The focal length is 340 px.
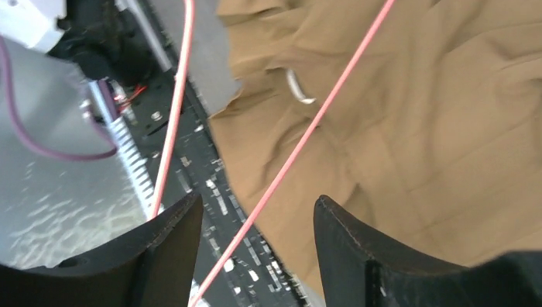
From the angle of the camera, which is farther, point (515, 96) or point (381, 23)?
point (381, 23)

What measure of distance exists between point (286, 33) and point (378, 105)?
0.489 ft

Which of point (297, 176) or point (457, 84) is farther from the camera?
point (297, 176)

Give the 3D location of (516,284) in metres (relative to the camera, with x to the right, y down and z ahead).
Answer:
(0.026, 0.014, 0.036)

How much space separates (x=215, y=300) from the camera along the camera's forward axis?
0.39 meters

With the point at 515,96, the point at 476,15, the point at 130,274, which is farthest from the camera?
the point at 476,15

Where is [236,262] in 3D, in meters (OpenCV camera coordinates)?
(-0.041, 0.130, 0.395)

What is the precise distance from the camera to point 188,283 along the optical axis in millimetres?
121

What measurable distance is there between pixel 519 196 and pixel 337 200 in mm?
158

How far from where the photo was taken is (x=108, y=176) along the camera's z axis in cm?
47.0

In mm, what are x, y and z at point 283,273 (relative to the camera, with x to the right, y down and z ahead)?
(13, 136, 378)

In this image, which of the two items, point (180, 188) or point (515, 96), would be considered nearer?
point (515, 96)

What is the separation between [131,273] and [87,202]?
0.47 metres

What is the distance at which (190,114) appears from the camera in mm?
447

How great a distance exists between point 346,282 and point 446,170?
0.839ft

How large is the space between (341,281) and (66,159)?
0.52m

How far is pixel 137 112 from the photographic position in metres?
0.46

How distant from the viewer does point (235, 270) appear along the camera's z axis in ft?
1.29

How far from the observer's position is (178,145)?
1.456ft

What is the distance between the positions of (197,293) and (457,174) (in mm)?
310

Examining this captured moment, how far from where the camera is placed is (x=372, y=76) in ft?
1.13

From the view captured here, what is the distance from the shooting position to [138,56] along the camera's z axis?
43.7cm

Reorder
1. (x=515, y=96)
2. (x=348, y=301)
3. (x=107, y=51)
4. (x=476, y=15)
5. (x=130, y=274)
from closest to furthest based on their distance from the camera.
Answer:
(x=130, y=274) → (x=348, y=301) → (x=515, y=96) → (x=476, y=15) → (x=107, y=51)
